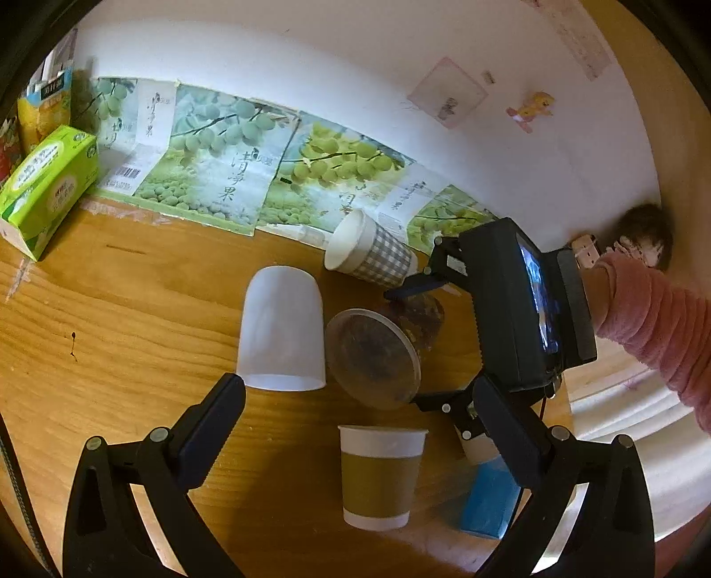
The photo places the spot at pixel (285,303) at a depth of 19 cm.
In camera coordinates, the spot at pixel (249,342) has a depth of 17 cm.
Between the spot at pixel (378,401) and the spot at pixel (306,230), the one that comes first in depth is the spot at pixel (378,401).
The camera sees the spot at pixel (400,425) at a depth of 25 cm.
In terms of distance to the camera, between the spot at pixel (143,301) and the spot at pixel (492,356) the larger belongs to the spot at pixel (143,301).
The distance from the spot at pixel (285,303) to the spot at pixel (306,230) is 13 cm.
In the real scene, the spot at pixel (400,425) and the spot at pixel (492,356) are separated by 17 cm, point to point.
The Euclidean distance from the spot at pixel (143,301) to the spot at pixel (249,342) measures 11 cm.
